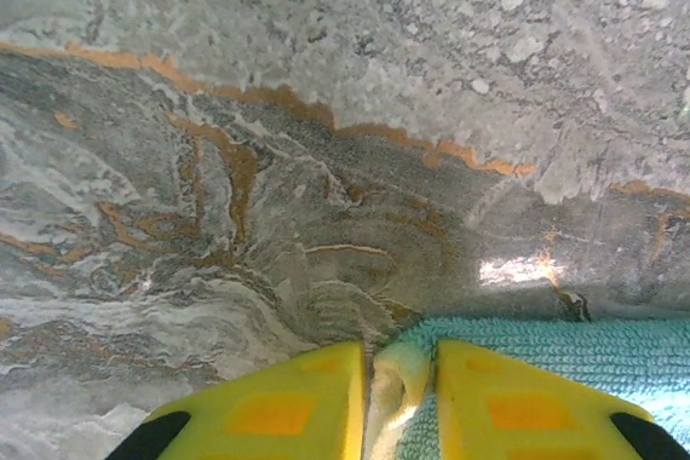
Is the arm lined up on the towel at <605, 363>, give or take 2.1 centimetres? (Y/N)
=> N
